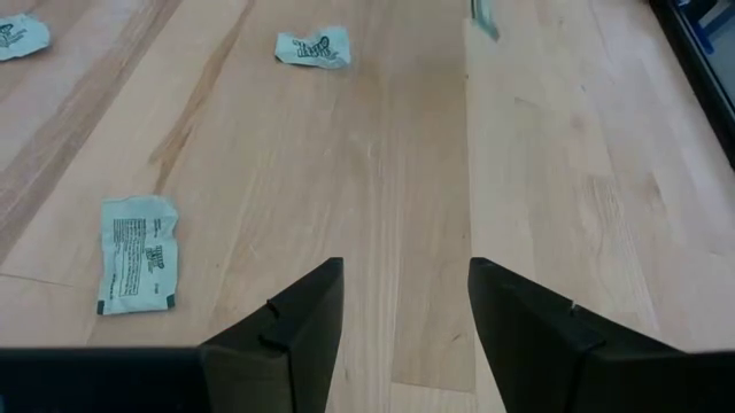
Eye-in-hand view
**Which side would I find the pale green sachet @ x=139, y=217 on relative to my fingers, left or right?**
Left.

**Forward distance along the gripper's pointing direction, fingertips to the pale green sachet @ x=139, y=217?**
3.1in.

